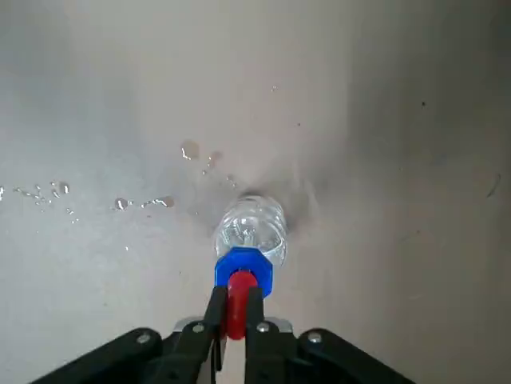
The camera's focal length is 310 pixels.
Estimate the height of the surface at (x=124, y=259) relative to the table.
0.0 centimetres
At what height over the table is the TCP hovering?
13.6 centimetres
